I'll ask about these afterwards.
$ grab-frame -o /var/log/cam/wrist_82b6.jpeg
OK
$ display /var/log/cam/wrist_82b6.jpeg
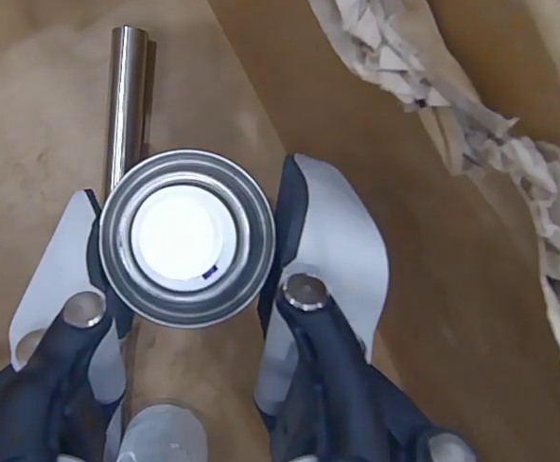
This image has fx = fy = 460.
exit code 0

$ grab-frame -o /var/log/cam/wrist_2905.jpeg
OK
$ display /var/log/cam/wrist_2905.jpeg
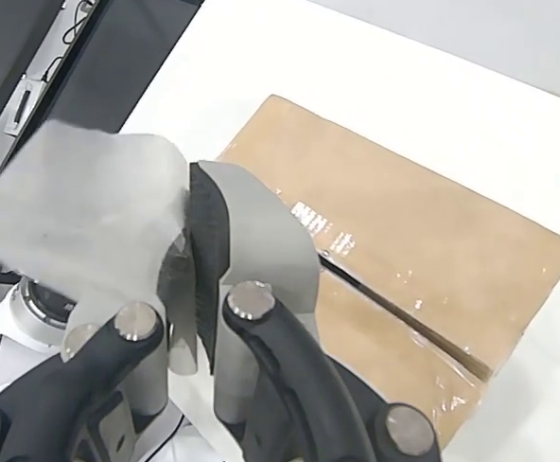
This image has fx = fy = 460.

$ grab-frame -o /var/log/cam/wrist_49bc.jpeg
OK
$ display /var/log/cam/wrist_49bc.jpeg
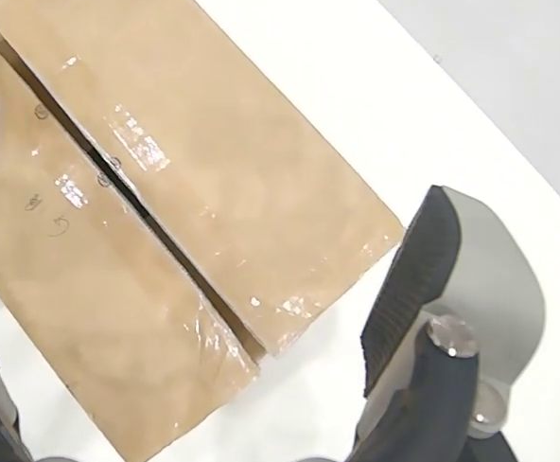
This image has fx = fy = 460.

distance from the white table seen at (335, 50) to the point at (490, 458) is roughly 432 mm
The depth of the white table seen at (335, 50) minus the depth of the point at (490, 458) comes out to 373 mm.
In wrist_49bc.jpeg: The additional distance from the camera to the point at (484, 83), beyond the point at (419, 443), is 1029 mm.
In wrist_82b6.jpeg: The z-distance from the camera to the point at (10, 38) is 185 mm.
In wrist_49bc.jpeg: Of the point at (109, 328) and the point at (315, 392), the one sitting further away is the point at (315, 392).
